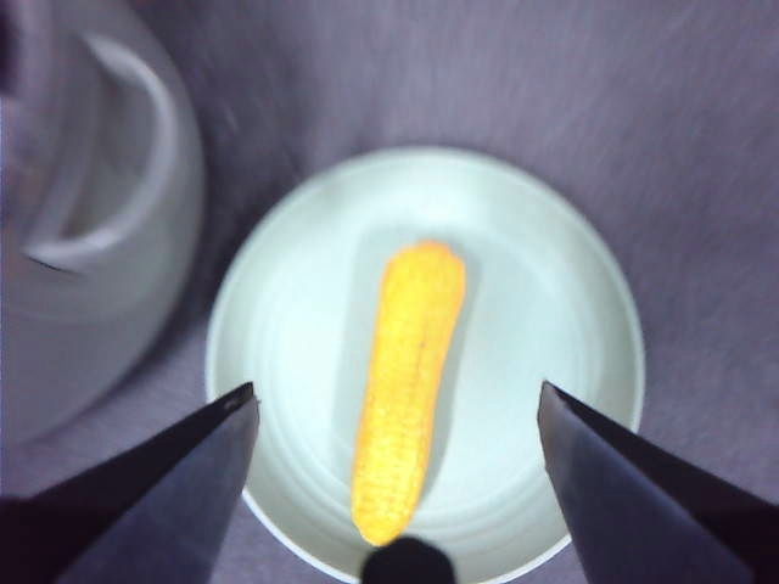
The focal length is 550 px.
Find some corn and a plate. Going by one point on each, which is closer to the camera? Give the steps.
Corn: pixel (408, 385), depth ≈ 23.9 cm
Plate: pixel (549, 303), depth ≈ 27.5 cm
Comparison: 23.9 < 27.5
Answer: corn
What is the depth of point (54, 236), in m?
0.174
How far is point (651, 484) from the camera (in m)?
0.086
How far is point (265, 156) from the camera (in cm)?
30.7
